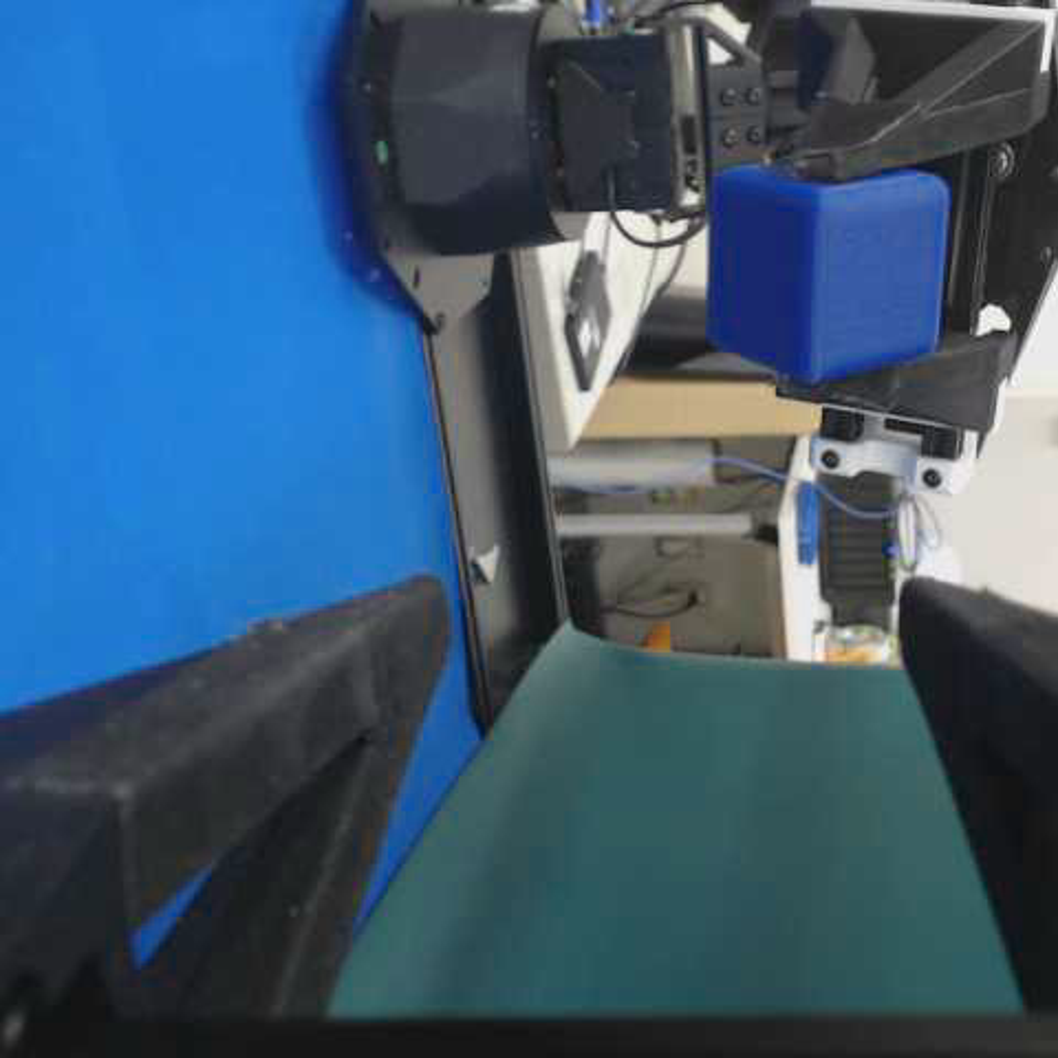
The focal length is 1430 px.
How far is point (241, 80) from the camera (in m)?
0.60
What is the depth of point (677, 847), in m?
0.79
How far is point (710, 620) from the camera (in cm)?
319.0
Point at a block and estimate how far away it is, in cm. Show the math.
Position in the image: (827, 270)
Edges: (709, 273), (943, 280)
Size in pixels = √((943 - 709)² + (280 - 273)²) = 234 px
True size ≈ 5.2 cm
Depth = focal length × true size / size in pixels = 1430 × 5.2 / 234 = 31.8 cm
